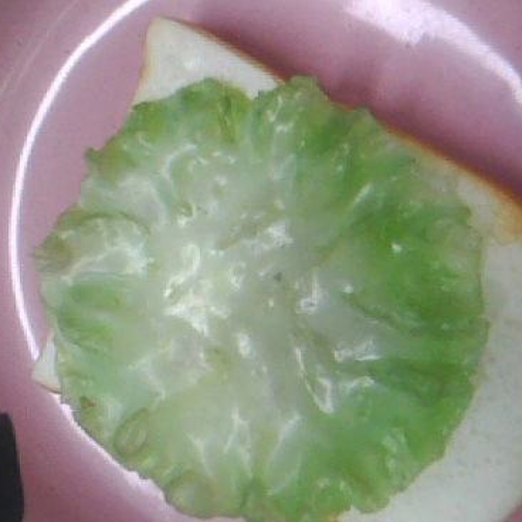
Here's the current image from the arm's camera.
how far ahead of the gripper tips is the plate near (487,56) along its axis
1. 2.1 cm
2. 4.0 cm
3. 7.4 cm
3. 7.4 cm
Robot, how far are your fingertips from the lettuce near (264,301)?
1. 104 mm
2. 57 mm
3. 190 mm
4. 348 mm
2. 57 mm
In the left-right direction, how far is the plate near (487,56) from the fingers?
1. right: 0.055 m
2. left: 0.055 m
1. right: 0.055 m
